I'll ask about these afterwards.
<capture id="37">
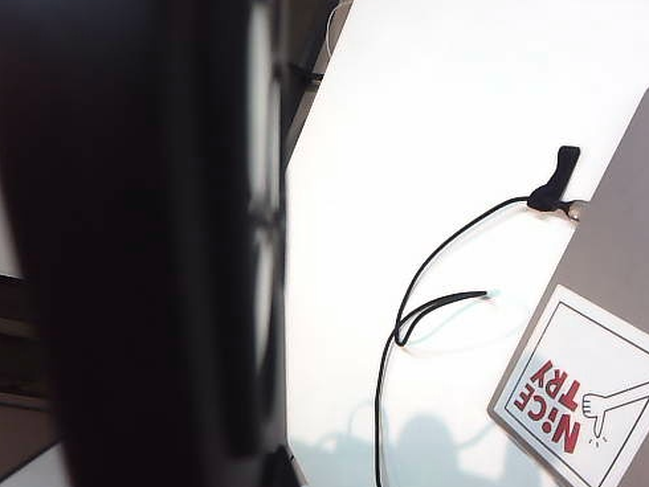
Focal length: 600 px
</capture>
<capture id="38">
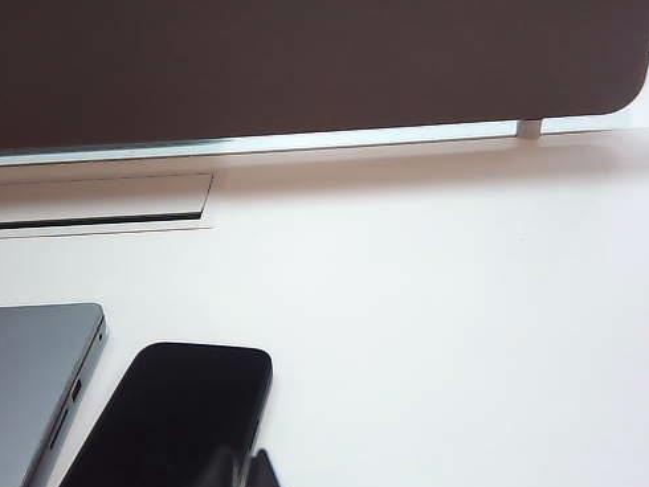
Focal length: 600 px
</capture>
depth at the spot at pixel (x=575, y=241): 0.455 meters
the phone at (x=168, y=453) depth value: 0.286 meters
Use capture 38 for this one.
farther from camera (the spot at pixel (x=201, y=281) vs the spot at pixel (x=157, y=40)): the spot at pixel (x=157, y=40)
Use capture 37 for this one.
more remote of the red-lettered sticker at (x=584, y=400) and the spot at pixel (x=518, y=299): the spot at pixel (x=518, y=299)
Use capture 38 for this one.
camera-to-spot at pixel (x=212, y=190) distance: 0.557 meters
